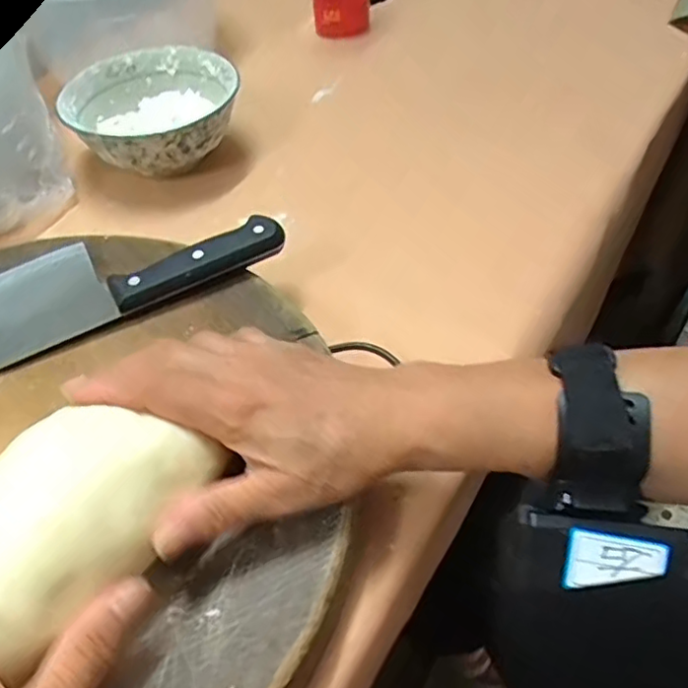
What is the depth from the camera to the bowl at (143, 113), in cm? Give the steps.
Edge pixels: (55, 108), (233, 108)
Real size across the view ≈ 15.4 cm
Size in pixels = 233 - 55 = 178 px
Focal length ≈ 640 px
Distance from the camera = focal length · real size / size in pixels = 640 · 15.4 / 178 = 55.4 cm
